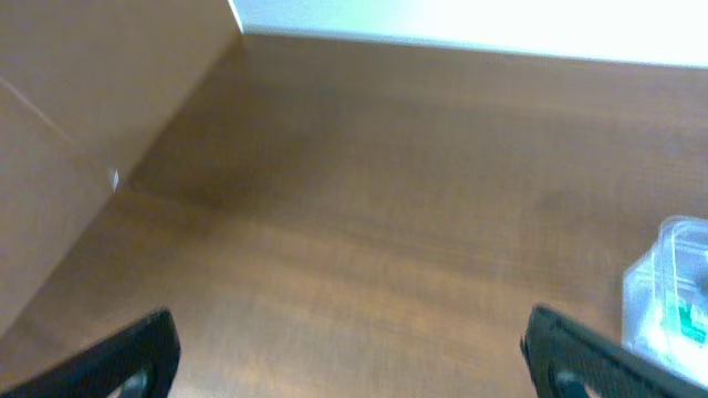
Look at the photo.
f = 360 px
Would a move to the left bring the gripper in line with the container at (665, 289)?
no
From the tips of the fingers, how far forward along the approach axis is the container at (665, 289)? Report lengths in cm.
about 19 centimeters
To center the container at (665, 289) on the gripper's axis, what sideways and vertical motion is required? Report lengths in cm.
28 centimeters right; 14 centimeters down
